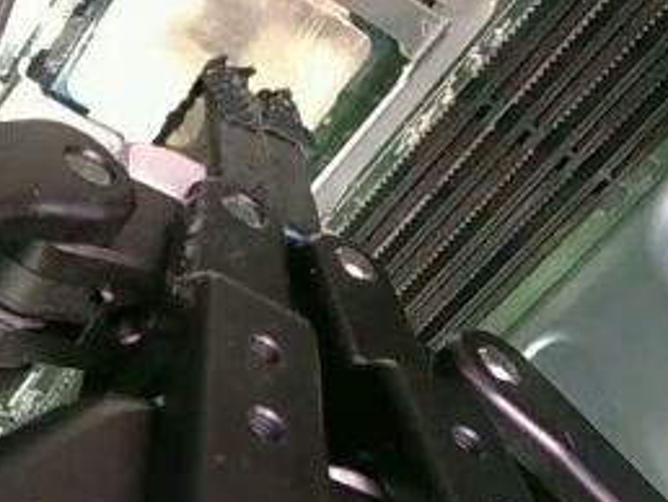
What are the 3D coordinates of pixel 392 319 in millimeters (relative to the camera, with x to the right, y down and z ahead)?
(6, 8, 122)

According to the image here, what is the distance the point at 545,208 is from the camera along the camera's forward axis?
0.701 feet

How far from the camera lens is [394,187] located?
8.10 inches

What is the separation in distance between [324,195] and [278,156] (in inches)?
2.17

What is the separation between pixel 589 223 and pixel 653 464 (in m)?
0.051

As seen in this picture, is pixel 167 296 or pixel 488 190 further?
pixel 488 190

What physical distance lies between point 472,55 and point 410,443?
11.3 cm

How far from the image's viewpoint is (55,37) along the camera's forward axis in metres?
0.175

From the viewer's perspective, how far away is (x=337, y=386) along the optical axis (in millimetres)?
108

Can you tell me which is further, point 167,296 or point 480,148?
point 480,148

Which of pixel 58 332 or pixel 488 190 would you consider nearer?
pixel 58 332

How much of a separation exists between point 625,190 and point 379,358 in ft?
0.395

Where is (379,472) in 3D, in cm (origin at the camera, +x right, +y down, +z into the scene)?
(0.4, 2.0, 9.7)

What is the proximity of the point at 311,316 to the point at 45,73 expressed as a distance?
86 mm

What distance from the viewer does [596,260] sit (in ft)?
0.727

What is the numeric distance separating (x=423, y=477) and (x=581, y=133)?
127mm

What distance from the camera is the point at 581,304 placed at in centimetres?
22.2

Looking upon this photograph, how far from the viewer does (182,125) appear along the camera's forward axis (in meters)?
0.161

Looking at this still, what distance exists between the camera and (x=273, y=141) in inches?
6.00

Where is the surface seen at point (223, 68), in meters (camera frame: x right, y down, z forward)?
(-0.018, -0.030, 0.166)

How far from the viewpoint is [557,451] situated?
4.49 inches
